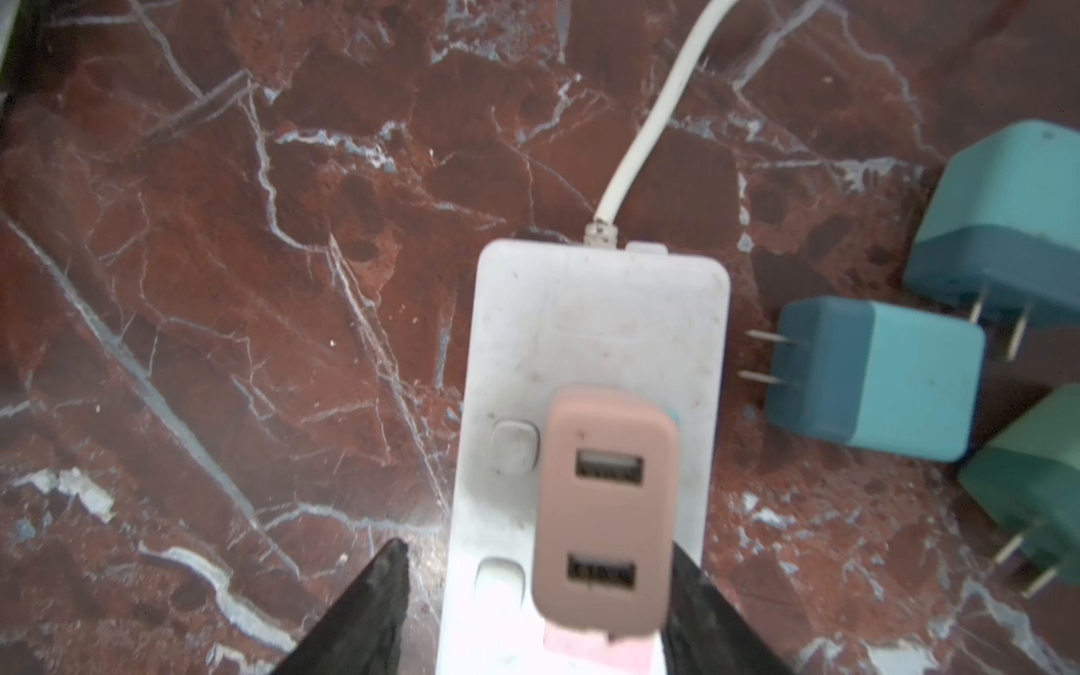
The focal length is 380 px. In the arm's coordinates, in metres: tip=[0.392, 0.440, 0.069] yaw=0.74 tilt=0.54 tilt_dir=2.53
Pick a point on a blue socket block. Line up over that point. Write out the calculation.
Blue socket block: pixel (879, 367)
Where the gripper would land: (539, 518)
Gap right in the image: about 0.100 m
Gap up in the image: about 0.046 m
Image right, in the arm's axes = (cos(yaw), sin(yaw)) = (cos(0.74), sin(0.74)) = (0.738, 0.674)
Image up, in the arm's axes = (-sin(yaw), cos(yaw)) = (-0.674, 0.738)
Move = gap right * image right + gap up * image up = 0.100 * (0.738, 0.674) + 0.046 * (-0.674, 0.738) = (0.043, 0.101) m
Goal = tip + move = (0.392, 0.440) + (0.043, 0.101) = (0.435, 0.541) m
Length of the move = sqrt(0.043^2 + 0.101^2) = 0.110 m
Lined up already (within 0.02 m)? 0.110 >= 0.02, so no
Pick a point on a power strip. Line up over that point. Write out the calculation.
Power strip: pixel (583, 315)
Where the gripper would land: (539, 518)
Gap right in the image: about 0.014 m
Gap up in the image: about 0.059 m
Image right, in the arm's axes = (cos(yaw), sin(yaw)) = (cos(0.74), sin(0.74)) = (0.738, 0.674)
Image up, in the arm's axes = (-sin(yaw), cos(yaw)) = (-0.674, 0.738)
Move = gap right * image right + gap up * image up = 0.014 * (0.738, 0.674) + 0.059 * (-0.674, 0.738) = (-0.029, 0.053) m
Goal = tip + move = (0.392, 0.440) + (-0.029, 0.053) = (0.363, 0.493) m
Length of the move = sqrt((-0.029)^2 + 0.053^2) = 0.060 m
Lined up already (within 0.02 m)? 0.060 >= 0.02, so no
